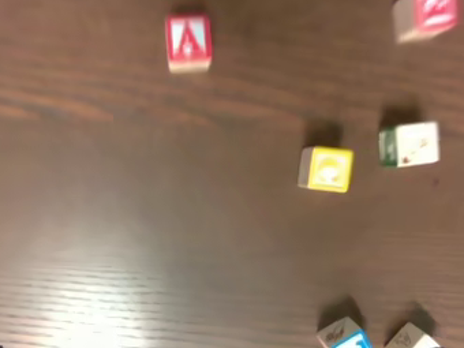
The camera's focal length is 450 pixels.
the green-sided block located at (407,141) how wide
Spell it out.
Twenty-nine millimetres.

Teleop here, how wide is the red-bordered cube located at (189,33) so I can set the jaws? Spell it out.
Twenty-nine millimetres.

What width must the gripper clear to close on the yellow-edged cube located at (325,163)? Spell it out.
Thirty-six millimetres.

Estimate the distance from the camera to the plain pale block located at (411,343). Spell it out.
Three hundred forty-eight millimetres.

